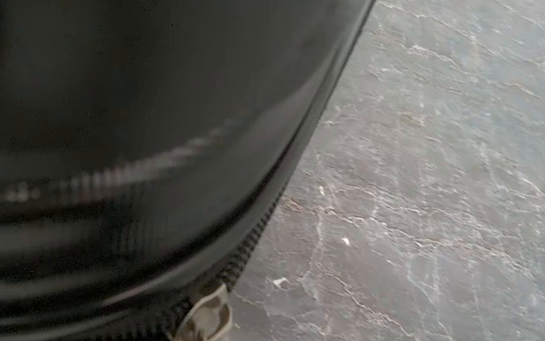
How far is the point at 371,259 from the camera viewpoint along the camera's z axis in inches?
9.59

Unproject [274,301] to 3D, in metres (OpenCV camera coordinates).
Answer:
(-0.001, 0.061, 0.210)

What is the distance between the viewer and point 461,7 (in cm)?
40.3

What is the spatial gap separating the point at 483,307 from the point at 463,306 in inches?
0.51

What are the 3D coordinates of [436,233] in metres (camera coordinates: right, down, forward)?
(0.094, 0.035, 0.269)

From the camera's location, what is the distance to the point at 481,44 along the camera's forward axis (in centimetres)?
38.5

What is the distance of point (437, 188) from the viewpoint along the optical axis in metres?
0.287

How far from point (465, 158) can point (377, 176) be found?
0.074 meters

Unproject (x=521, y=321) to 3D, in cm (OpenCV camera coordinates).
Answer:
(13.5, 7.9, 26.0)

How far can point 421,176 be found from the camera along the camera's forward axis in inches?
11.28

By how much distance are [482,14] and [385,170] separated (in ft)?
0.703

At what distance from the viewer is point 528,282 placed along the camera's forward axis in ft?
0.906

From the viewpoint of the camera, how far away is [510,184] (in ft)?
1.026

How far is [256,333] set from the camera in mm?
199

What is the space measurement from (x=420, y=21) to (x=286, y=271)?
0.251 m

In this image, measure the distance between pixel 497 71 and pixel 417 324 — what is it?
22.8 cm

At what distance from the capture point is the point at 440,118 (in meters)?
0.321

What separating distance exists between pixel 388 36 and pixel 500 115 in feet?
0.325
